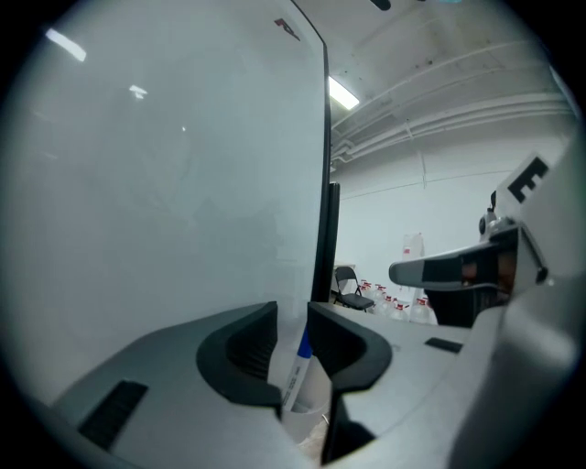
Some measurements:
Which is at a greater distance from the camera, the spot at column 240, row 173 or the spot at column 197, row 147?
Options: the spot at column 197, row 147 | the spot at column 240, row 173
the spot at column 240, row 173
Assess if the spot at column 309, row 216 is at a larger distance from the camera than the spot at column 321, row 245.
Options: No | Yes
No
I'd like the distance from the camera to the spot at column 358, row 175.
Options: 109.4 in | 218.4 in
109.4 in
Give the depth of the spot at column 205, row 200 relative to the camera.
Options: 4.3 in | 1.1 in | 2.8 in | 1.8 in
2.8 in
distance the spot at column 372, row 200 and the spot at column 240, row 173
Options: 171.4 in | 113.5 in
113.5 in
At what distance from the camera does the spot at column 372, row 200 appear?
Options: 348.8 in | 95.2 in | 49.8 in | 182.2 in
95.2 in
